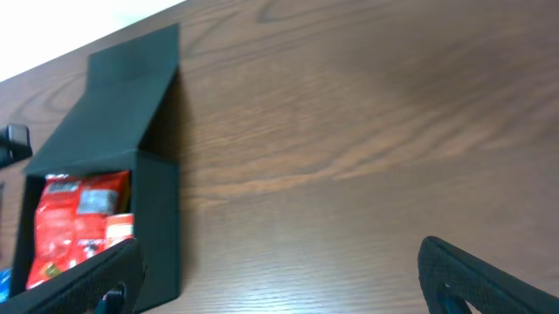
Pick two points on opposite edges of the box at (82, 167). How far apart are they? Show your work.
Real size ≈ 21.1 cm
Edge pixels: (25, 167), (177, 167)
Apparent size = 177 - 25 = 152 px
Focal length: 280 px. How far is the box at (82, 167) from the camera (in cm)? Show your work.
Depth = focal length · real size / apparent size = 280 · 21.1 / 152 = 38.9 cm
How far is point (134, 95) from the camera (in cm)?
42.7
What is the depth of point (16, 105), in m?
0.57
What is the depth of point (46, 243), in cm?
35.7
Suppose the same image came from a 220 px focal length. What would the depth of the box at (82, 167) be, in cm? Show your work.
Depth = focal length · real size / apparent size = 220 · 21.1 / 152 = 30.5 cm
